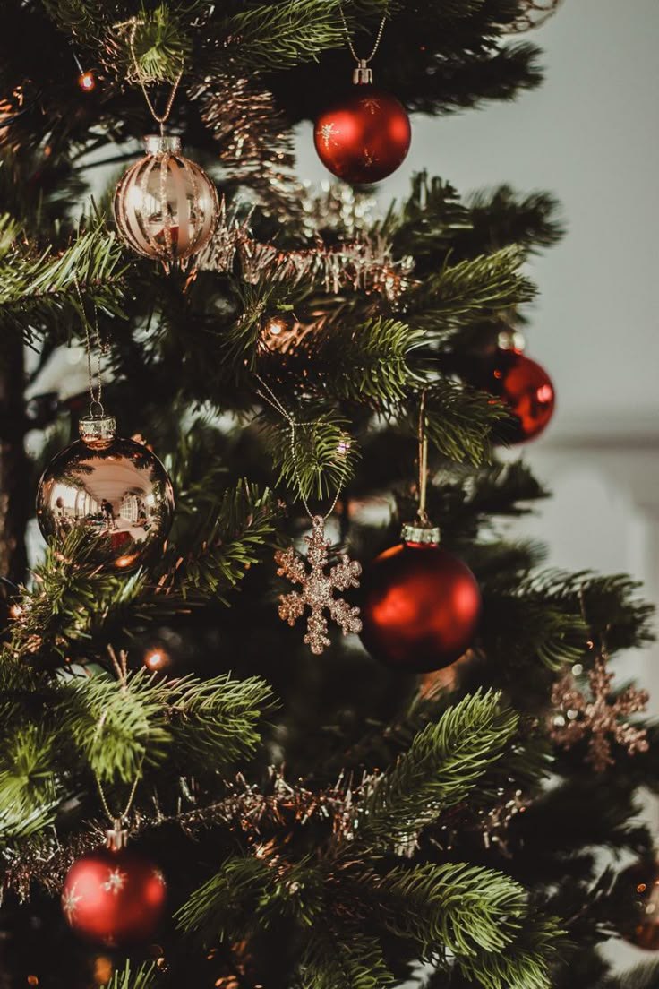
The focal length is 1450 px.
At its longest, the glitter snowflake ornament at (x=318, y=589) measures roughly 77 millimeters.
In reality, the gold ball ornament at (x=107, y=495) is 78 millimeters wide.
The span of the ribbed gold ornament at (x=166, y=203) from edge to edge is 58 millimeters.
From the lens, the matte red bauble at (x=418, y=605) is about 914 millimeters away.
